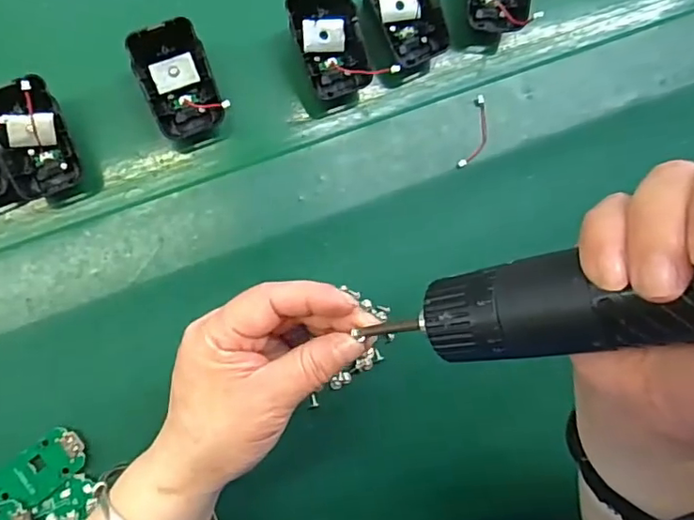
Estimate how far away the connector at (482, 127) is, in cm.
38.3
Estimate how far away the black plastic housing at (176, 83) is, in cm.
35.7
